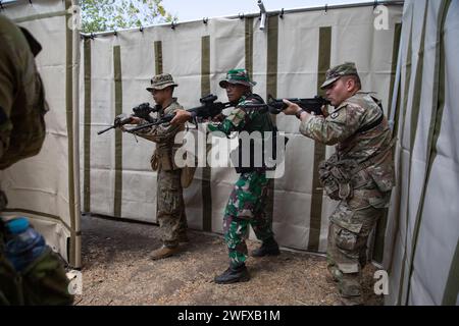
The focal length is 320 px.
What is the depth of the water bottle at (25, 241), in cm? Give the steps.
Endpoints: (22, 217), (22, 270)
Physical size ~ 19.0 cm
Size in pixels = 270 - 217 = 53 px
Depth = focal length * physical size / size in pixels = 320 * 19.0 / 53 = 114.7 cm
